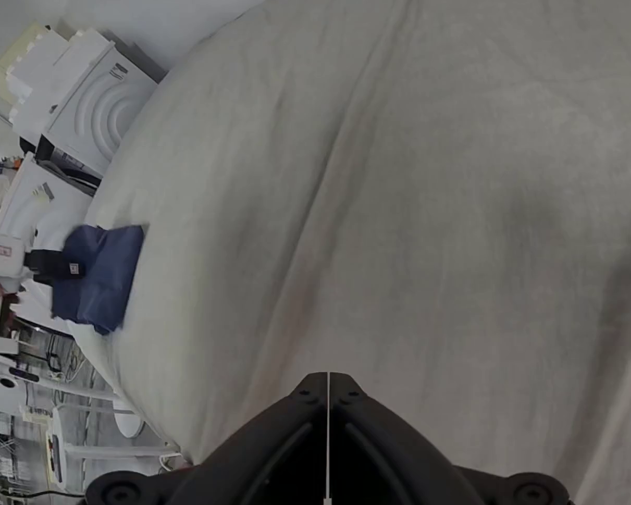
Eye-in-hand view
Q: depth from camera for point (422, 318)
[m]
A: 0.166
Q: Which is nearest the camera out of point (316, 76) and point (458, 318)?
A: point (458, 318)
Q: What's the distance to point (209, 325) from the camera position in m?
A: 0.264
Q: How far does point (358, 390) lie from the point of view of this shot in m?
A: 0.091
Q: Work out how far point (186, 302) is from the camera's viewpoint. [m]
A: 0.298
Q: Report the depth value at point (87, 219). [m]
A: 0.819
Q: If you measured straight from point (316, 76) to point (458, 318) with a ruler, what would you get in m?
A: 0.319
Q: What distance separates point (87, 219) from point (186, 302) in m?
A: 0.846
